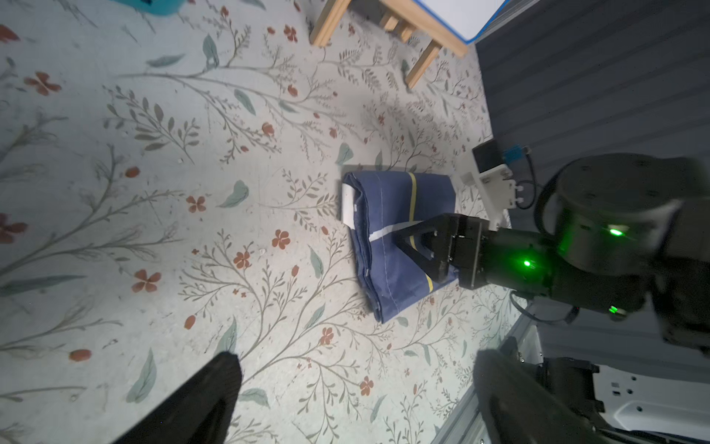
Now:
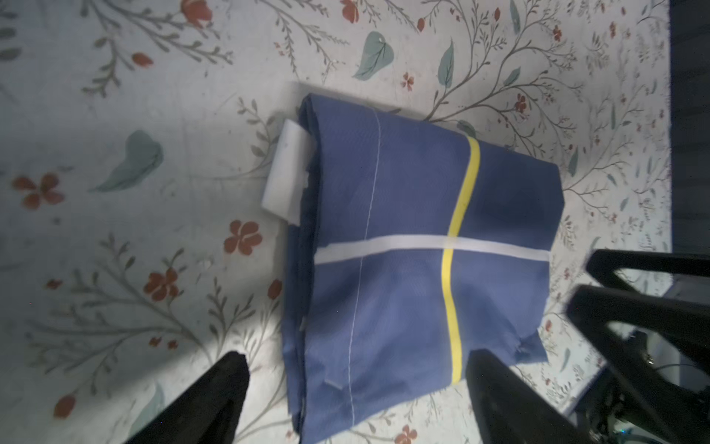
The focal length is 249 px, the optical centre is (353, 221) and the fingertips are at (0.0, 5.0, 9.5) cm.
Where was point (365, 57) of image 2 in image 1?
[340, 154]
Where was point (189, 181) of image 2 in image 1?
[258, 207]
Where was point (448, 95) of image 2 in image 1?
[384, 159]
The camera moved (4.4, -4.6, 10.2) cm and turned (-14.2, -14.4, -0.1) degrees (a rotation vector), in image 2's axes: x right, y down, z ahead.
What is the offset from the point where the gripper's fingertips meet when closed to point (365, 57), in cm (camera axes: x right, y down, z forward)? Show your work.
Match in image 1: (340, 154)
Lens distortion: small
With the camera's turn undone = (340, 154) rotated by (14.2, 14.4, 0.1) degrees = (406, 79)
Shift in x = 406 − 365 = 41 px
Pixels from centre = 406 − 353 = 53 px
Depth = (focal length × move right − pixels from centre × move ahead) / shift = (249 × 4.4 − 53 × 10.2) / 41 = (1095.6 − 540.6) / 41 = 555 / 41 = 13.5 cm
Right of the camera ≈ 0.7 cm
Down from the camera ≈ -8.3 cm
Offset = (right, down, depth) − fingertips = (0.7, -8.3, 13.5) − (0.0, 5.0, 9.5) = (0.7, -13.3, 4.0) cm
Between the fingers? no
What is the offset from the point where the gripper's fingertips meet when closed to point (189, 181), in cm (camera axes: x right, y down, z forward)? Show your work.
Match in image 1: (258, 207)
Lens distortion: small
With the camera's turn undone = (258, 207) rotated by (14.2, 14.4, 0.1) degrees = (322, 145)
Shift in x = 322 − 189 = 133 px
Pixels from centre = 322 − 353 = -31 px
Depth = (focal length × move right − pixels from centre × move ahead) / shift = (249 × 4.4 − (-31) × 10.2) / 133 = (1095.6 − (-316.2)) / 133 = 1411.8 / 133 = 10.6 cm
Right of the camera = (x − centre x) × depth / focal length = (189 − 353) × 10.6 / 249 = -7.0 cm
Down from the camera = (y − centre y) × depth / focal length = (181 − 221) × 10.6 / 249 = -1.7 cm
Offset = (right, down, depth) − fingertips = (-7.0, -1.7, 10.6) − (0.0, 5.0, 9.5) = (-7.0, -6.7, 1.1) cm
Between the fingers? no
